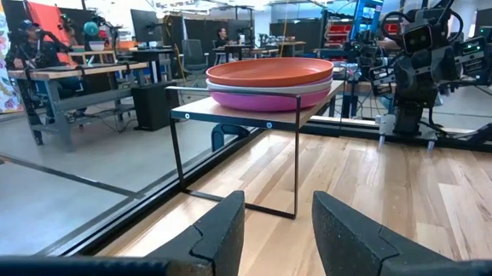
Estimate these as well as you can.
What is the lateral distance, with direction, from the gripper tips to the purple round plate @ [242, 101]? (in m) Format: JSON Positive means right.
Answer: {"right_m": -0.030}
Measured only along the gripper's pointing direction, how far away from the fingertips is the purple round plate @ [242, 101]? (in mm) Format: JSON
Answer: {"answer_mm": 270}
